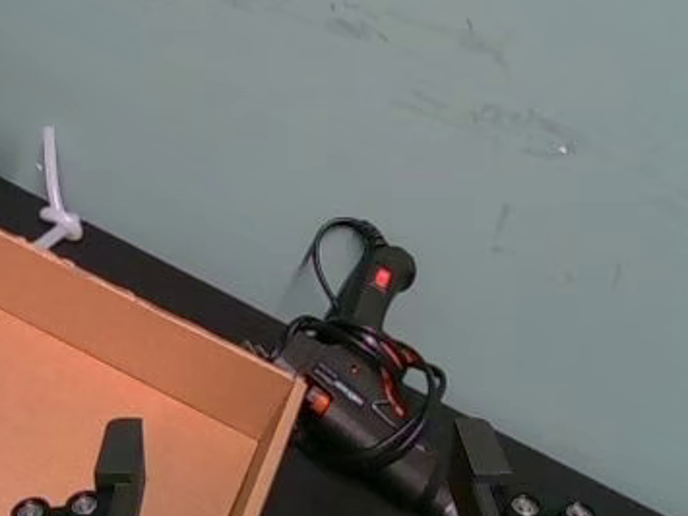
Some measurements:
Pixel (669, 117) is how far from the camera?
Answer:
36.4 cm
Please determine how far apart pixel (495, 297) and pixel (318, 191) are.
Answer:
11.0 cm
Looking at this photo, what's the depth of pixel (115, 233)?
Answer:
44.7 cm
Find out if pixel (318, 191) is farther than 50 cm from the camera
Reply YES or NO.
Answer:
NO
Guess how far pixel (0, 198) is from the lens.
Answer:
42.6 cm
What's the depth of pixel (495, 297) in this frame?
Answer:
41.8 cm
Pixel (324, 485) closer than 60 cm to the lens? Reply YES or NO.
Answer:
YES
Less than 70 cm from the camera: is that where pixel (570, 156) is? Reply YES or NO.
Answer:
YES
